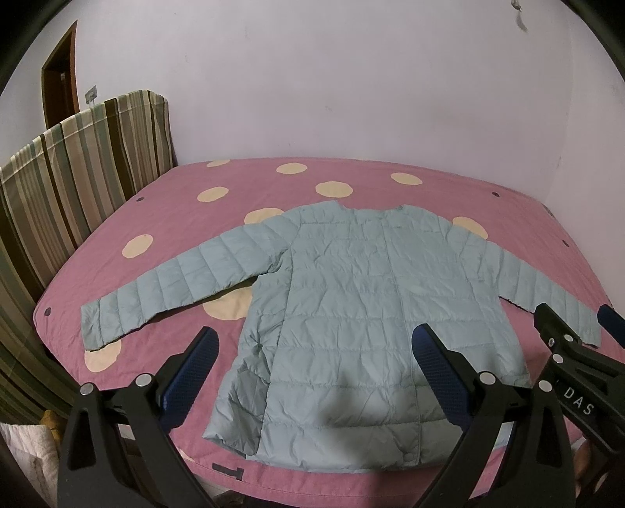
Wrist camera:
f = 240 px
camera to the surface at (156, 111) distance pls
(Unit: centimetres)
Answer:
Roughly 76.6 centimetres.
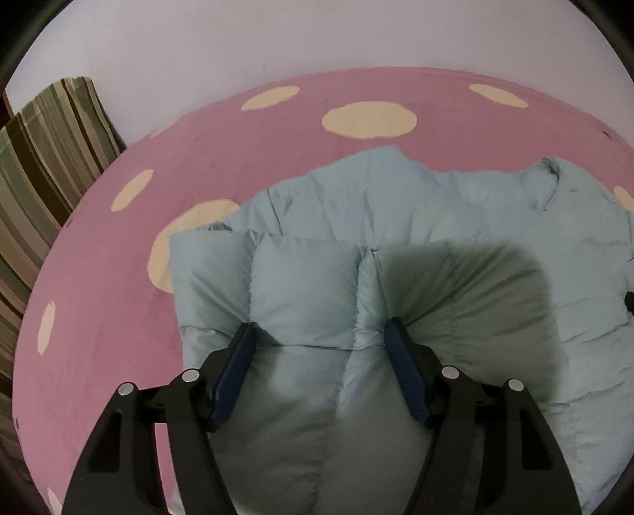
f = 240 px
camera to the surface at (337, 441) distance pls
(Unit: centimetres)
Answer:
Roughly 8.6 centimetres.
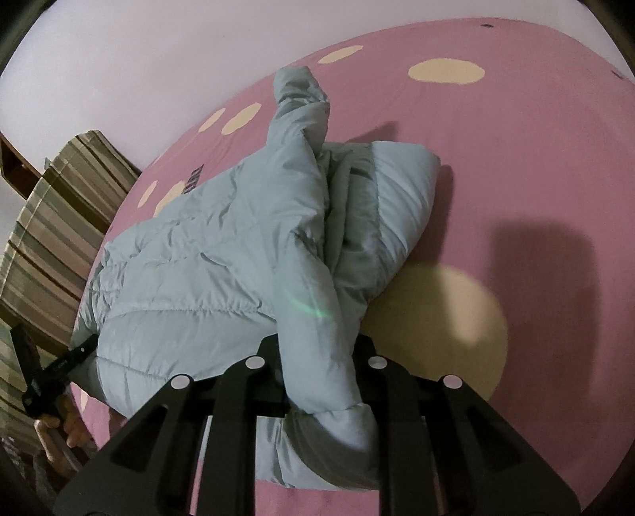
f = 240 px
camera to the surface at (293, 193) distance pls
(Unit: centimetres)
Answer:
Roughly 10.2 centimetres.
